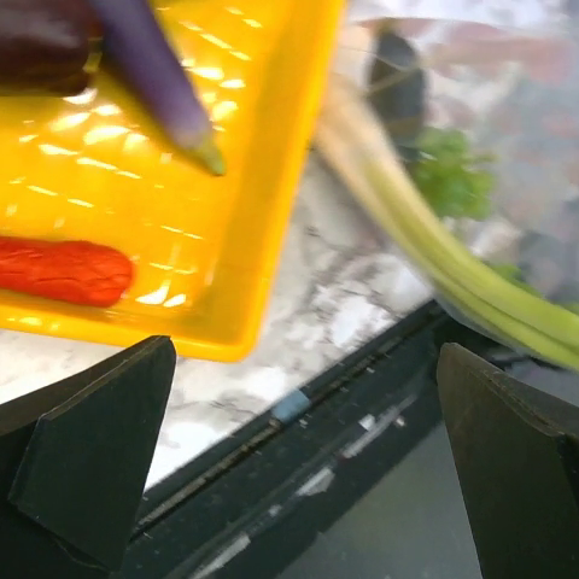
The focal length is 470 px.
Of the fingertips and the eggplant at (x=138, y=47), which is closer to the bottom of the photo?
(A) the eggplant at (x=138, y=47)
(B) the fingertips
(B)
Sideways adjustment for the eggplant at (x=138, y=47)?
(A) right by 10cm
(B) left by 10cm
(B)
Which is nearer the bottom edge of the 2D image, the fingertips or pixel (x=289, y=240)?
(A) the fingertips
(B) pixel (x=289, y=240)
(A)
